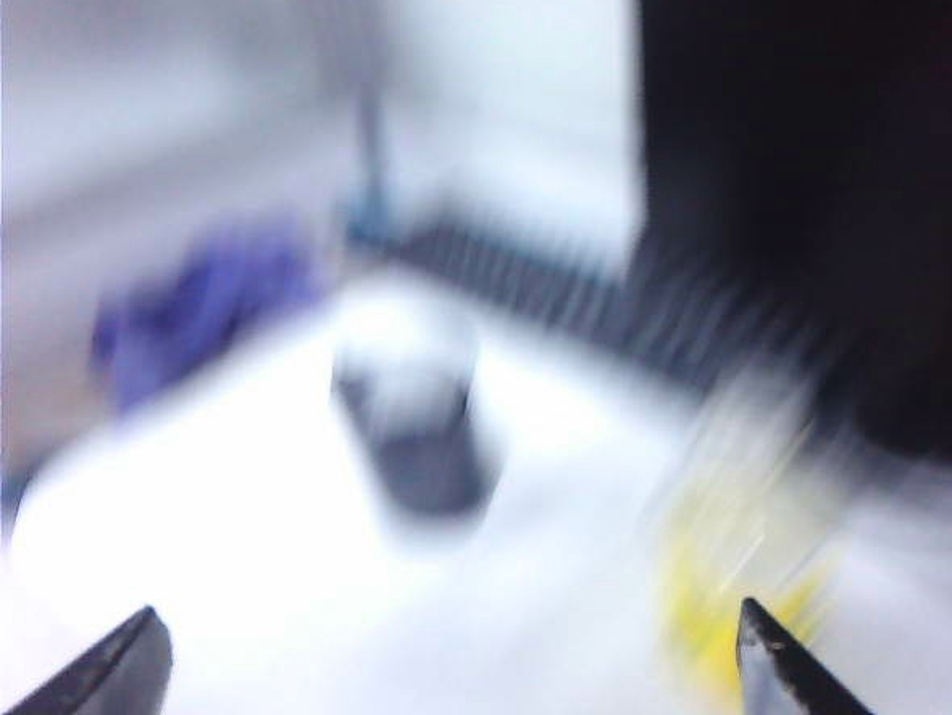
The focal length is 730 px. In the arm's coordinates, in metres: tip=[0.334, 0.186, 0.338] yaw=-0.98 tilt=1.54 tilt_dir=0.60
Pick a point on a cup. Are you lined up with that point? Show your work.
Cup: at (412, 409)
Spot straight below the gripper: below the picture
Offset right in the picture ≈ -0.068 m
Offset up in the picture ≈ 0.236 m
Picture right, in the arm's axes = (cos(yaw), sin(yaw)) = (cos(-0.98), sin(-0.98)) = (0.557, -0.830)
Picture up, in the arm's axes = (-sin(yaw), cos(yaw)) = (0.830, 0.557)
Move = offset right · picture right + offset up · picture up = -0.068 · (0.557, -0.830) + 0.236 · (0.830, 0.557) = (0.158, 0.188) m
Target = tip + move = (0.334, 0.186) + (0.158, 0.188) = (0.492, 0.374) m
Distance to move = √(0.158² + 0.188²) = 0.246 m
Lined up (within 0.02 m)? 0.246 ≥ 0.02, so no
